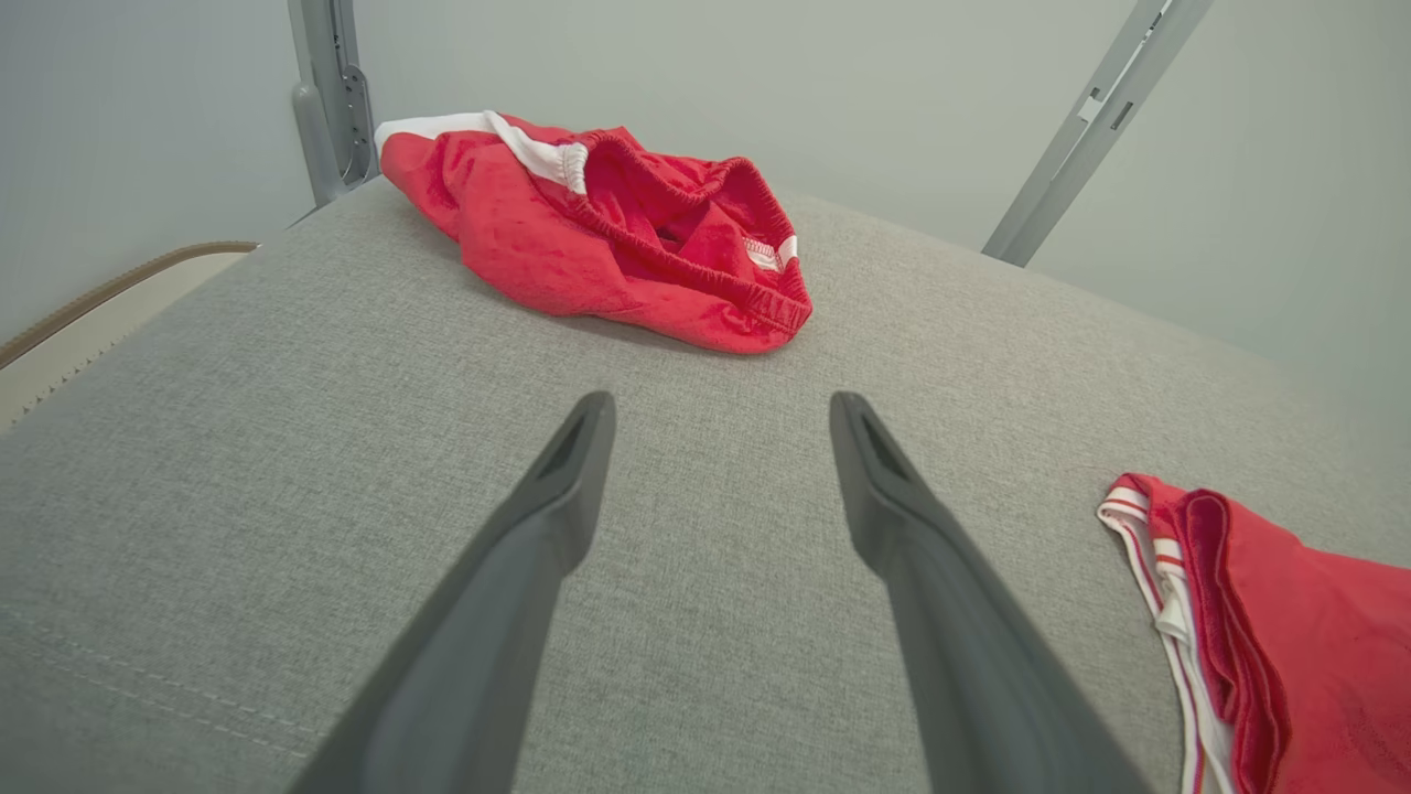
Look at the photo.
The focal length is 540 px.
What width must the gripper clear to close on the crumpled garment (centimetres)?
Looks like 9.5 centimetres.

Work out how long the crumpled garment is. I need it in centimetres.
23.9 centimetres.

